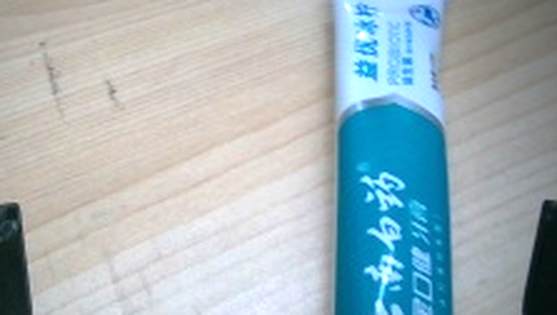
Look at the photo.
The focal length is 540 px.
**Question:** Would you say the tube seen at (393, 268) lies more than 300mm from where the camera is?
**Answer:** Nope

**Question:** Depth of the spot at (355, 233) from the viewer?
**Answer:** 157mm

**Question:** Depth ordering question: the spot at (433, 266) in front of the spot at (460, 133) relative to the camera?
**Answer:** Yep

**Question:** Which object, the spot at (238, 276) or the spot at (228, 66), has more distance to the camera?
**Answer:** The spot at (228, 66)

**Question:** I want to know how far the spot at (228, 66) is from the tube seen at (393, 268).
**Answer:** 106mm

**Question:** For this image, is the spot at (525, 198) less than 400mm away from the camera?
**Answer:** Yep

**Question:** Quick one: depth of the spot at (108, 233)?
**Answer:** 179mm

